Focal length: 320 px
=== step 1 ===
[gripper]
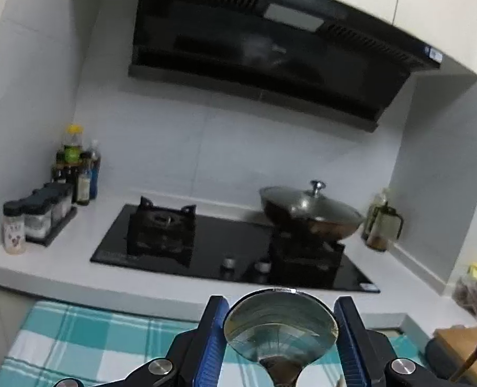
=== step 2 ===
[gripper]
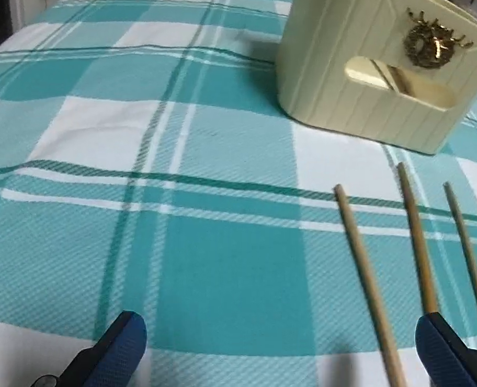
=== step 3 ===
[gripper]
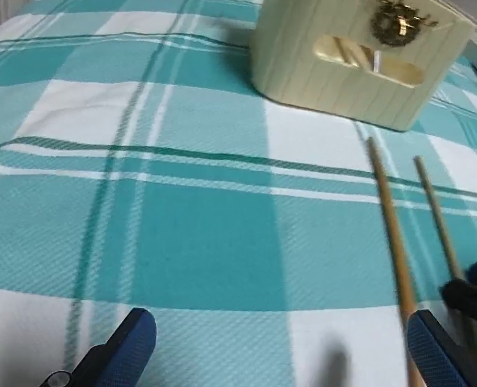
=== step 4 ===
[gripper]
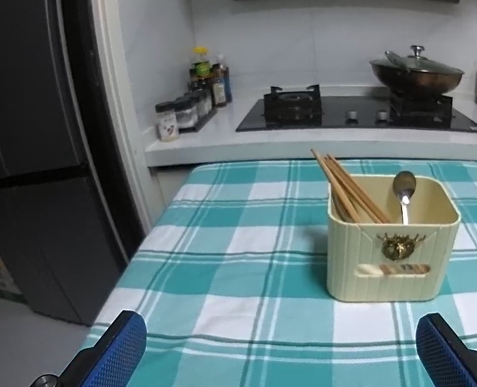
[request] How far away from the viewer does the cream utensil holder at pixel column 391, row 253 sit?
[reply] That's 32.9 cm.
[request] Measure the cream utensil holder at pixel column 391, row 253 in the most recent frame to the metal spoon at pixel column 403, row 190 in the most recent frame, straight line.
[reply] Around 11.7 cm.
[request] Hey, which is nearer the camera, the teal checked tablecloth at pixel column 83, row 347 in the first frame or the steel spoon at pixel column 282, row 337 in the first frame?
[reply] The steel spoon sits closer.
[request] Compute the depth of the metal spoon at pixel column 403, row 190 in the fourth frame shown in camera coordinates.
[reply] 40.3 cm, roughly.
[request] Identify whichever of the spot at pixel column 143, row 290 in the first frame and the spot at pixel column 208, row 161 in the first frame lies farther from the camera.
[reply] It's the spot at pixel column 208, row 161 in the first frame.
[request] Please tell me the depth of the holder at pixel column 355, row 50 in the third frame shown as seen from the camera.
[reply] I'd estimate 20.9 cm.
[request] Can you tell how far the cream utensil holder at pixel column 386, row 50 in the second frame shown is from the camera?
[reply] Around 18.1 cm.
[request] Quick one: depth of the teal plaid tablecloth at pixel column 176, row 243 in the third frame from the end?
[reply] The camera is 15.6 cm from the teal plaid tablecloth at pixel column 176, row 243 in the third frame from the end.
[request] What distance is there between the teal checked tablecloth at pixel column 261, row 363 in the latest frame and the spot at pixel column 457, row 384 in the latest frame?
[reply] It's about 29.9 cm.
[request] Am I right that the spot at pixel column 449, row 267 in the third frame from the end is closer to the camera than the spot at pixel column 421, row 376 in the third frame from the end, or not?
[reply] No.
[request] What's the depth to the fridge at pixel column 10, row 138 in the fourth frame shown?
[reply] Close to 90.4 cm.
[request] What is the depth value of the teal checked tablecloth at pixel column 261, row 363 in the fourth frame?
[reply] I'd say 32.6 cm.
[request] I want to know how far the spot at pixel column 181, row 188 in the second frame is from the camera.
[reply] Approximately 17.9 cm.
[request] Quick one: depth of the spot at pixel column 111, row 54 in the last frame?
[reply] Roughly 70.5 cm from the viewpoint.
